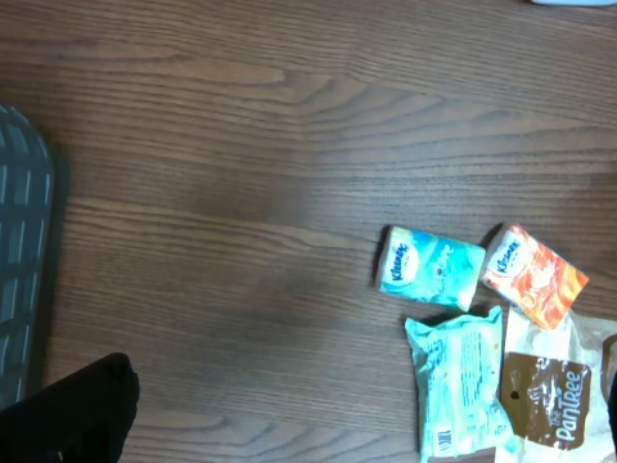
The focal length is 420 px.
The distance from the camera to the spot at pixel column 104, row 319 comes out to 35 centimeters.
The scene depth at the spot at pixel column 160, row 140 is 34 centimeters.
The scene depth at the spot at pixel column 602, row 281 is 33 centimeters.
The distance from the camera to the spot at pixel column 233, row 147 comes out to 34 centimeters.
Straight-line distance, the spot at pixel column 104, row 319 to the spot at pixel column 233, row 147: 17 centimeters.
The straight-line distance between the spot at pixel column 557, row 193 and the spot at pixel column 160, row 140 is 33 centimeters.
Looking through the camera, the spot at pixel column 210, row 358 is about 35 centimeters away.
Relative to the camera, the spot at pixel column 557, row 193 sits at a depth of 33 centimeters.
